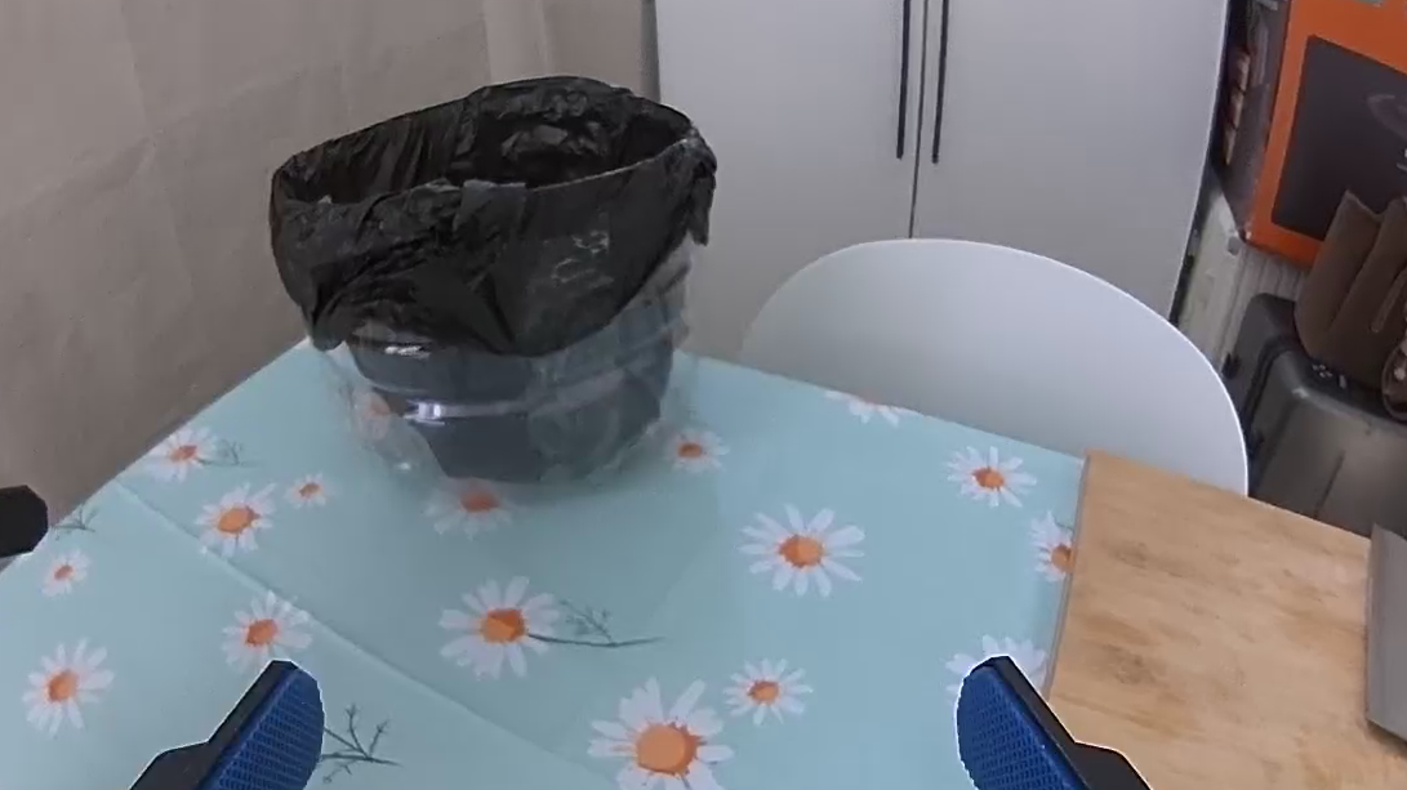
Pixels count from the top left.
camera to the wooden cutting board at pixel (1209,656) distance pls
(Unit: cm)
around 29.7 cm
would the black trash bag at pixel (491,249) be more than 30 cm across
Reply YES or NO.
NO
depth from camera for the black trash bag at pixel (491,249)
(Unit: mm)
around 324 mm
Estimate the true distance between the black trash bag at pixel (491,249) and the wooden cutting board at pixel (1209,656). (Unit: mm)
around 384 mm
